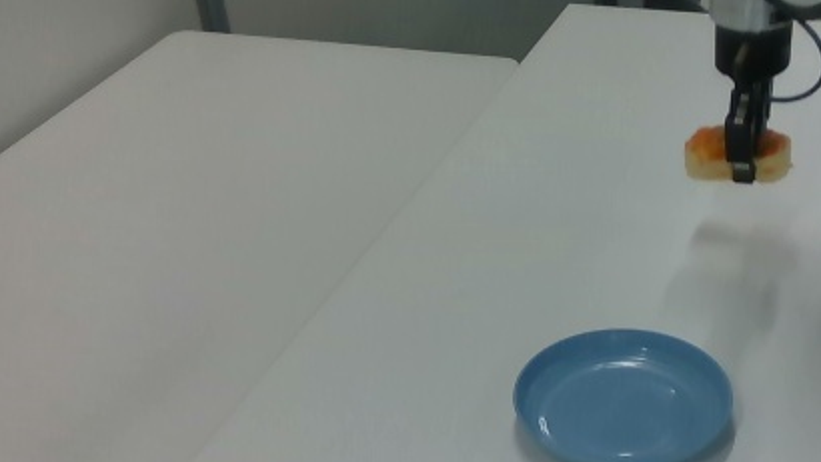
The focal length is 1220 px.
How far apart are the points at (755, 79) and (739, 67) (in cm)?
2.0
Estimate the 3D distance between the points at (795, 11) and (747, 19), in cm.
12.1
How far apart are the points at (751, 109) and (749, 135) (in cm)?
2.8
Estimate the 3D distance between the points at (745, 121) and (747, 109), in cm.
2.3
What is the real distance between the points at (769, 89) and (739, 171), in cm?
8.9
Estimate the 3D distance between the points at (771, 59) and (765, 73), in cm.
1.5
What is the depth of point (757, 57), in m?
1.193
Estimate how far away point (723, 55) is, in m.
1.210
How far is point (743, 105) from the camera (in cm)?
122.2
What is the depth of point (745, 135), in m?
1.219
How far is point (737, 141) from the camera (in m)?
1.230
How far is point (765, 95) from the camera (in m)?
1.236
